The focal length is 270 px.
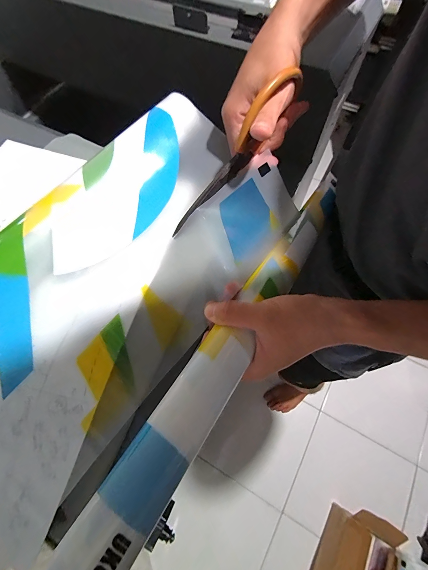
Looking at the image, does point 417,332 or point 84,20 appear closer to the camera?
point 417,332

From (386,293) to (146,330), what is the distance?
0.925 ft

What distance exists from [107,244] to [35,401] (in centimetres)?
17.0

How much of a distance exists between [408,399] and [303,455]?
0.486 meters

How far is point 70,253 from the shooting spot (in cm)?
28.4

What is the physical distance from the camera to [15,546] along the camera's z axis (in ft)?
0.731

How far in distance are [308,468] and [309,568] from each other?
28.6cm

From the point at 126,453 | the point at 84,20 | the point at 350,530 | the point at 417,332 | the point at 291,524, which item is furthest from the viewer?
the point at 291,524

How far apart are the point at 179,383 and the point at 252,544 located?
1.132 m

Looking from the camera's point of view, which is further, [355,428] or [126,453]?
[355,428]

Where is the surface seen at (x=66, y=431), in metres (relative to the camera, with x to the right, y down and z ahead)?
(-0.135, 0.135, 0.245)

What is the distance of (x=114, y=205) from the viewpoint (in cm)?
30.0

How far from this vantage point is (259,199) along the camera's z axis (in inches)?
12.42

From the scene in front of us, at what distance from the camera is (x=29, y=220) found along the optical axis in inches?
10.72

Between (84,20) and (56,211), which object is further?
(84,20)

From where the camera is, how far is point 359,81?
1.369ft

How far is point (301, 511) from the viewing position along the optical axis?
96.4 cm

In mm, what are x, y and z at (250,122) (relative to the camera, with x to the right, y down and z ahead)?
(35, -156, 257)

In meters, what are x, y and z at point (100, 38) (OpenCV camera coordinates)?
(-0.196, -0.427, 0.462)

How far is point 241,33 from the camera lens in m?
0.401

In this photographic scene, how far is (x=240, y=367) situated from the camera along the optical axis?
0.764 feet

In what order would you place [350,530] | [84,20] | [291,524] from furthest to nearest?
[291,524] > [350,530] > [84,20]

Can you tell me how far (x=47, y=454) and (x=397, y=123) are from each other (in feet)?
1.422
